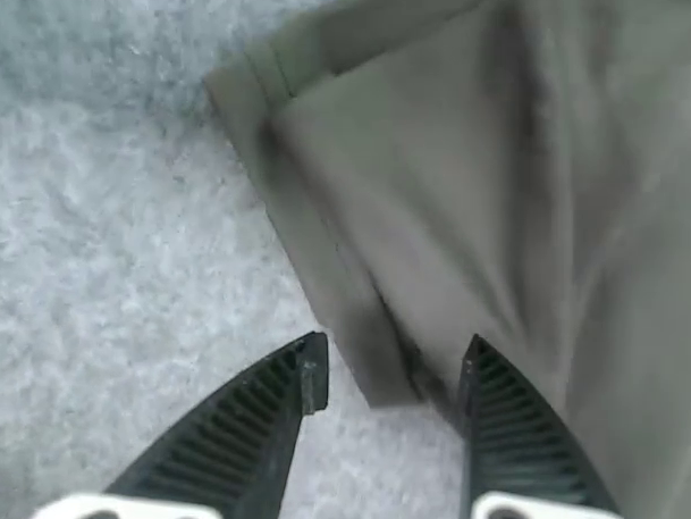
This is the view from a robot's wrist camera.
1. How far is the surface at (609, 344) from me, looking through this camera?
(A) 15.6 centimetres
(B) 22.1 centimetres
A
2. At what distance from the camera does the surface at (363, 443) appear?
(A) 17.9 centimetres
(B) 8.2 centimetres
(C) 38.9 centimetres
A
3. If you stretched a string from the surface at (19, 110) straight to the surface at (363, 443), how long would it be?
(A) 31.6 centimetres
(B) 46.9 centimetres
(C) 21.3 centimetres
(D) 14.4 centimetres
D
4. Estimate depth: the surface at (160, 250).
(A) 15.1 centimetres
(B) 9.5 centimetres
A
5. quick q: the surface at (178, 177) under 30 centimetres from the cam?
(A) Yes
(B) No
A
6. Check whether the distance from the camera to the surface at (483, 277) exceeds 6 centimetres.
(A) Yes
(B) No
A
